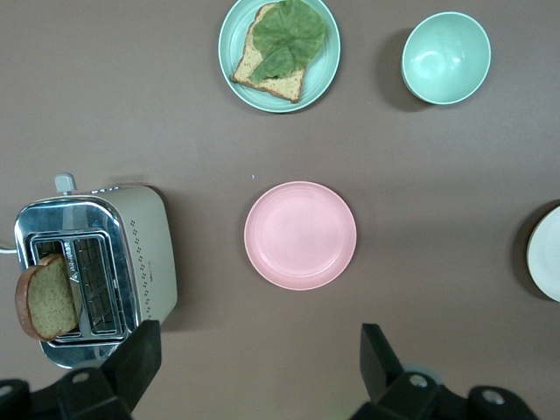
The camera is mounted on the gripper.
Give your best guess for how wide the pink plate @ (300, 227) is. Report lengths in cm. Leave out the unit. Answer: 19.9
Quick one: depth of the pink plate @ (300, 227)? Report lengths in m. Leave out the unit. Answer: 0.619
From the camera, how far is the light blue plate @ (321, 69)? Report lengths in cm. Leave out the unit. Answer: 56.3
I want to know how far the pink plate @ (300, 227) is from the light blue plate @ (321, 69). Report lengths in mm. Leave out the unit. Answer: 272
